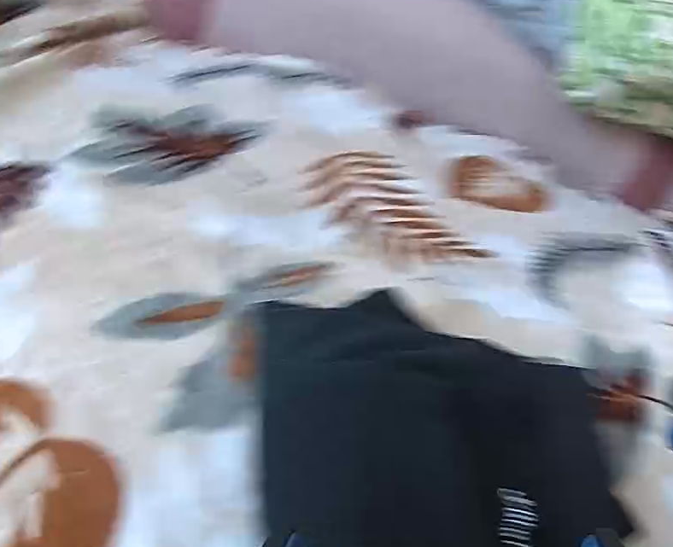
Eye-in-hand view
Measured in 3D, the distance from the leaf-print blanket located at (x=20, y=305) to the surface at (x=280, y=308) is 5.7 inches.
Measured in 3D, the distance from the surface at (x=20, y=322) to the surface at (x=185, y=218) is 5.0 inches.
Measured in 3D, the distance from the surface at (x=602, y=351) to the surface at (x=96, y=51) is 22.1 inches.
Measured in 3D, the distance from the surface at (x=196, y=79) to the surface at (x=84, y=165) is 7.4 inches.
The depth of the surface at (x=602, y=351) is 15.2 inches.
